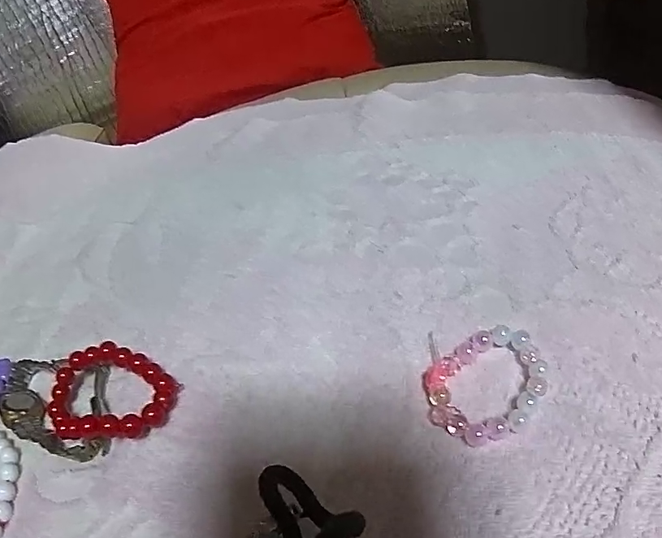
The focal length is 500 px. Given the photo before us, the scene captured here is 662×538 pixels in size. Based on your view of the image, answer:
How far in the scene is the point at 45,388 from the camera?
222 mm

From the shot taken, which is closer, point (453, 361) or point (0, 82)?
point (453, 361)

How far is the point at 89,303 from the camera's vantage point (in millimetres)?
278

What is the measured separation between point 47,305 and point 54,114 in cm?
85.5

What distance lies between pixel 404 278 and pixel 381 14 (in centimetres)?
77.4

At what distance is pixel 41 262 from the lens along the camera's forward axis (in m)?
0.37

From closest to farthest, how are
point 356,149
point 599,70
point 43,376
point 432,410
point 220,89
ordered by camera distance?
1. point 432,410
2. point 43,376
3. point 356,149
4. point 220,89
5. point 599,70

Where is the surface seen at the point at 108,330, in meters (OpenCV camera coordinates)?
(-0.118, 0.028, 0.247)

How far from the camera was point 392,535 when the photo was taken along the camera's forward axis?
0.430ft

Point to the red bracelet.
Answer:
(113, 392)

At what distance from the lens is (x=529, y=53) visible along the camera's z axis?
85.0 centimetres

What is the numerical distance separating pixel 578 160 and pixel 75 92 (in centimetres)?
98.9

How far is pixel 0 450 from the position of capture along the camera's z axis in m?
0.19

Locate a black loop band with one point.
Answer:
(296, 502)

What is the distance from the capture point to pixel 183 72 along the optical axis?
688 mm

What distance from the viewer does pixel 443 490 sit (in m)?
0.14

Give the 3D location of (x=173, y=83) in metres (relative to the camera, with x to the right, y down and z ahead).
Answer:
(-0.221, -0.291, 0.690)

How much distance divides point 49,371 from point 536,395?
0.23 meters

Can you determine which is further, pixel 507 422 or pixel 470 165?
pixel 470 165
